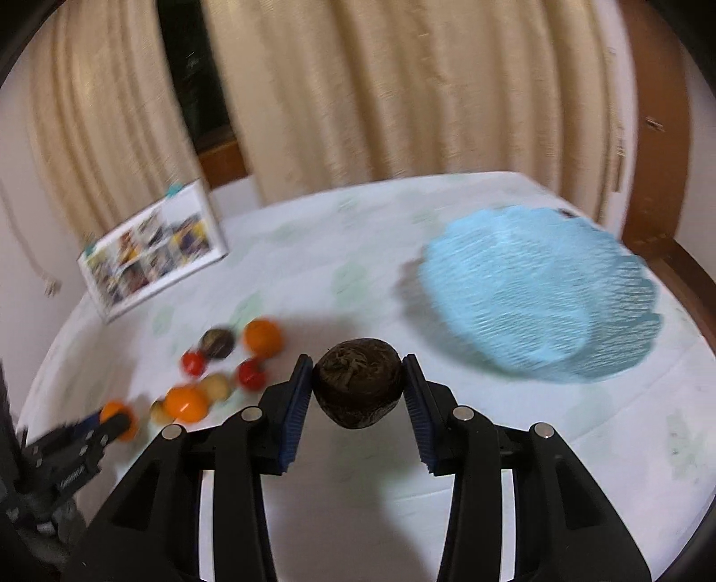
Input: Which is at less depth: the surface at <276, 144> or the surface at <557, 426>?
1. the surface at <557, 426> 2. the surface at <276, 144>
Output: 1. the surface at <557, 426>
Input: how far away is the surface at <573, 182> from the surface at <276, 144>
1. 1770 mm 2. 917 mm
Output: 2. 917 mm
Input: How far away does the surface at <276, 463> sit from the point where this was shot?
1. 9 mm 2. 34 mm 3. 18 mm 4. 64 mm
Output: 4. 64 mm
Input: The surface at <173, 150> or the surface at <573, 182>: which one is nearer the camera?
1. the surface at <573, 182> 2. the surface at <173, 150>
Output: 2. the surface at <173, 150>
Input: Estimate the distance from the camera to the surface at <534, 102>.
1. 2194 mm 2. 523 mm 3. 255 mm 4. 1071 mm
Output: 2. 523 mm
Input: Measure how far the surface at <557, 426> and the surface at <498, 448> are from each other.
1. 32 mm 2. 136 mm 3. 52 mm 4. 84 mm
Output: 2. 136 mm
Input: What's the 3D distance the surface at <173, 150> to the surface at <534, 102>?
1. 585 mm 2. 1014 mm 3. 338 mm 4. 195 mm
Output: 2. 1014 mm
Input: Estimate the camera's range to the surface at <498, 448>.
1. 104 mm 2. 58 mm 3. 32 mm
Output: 2. 58 mm
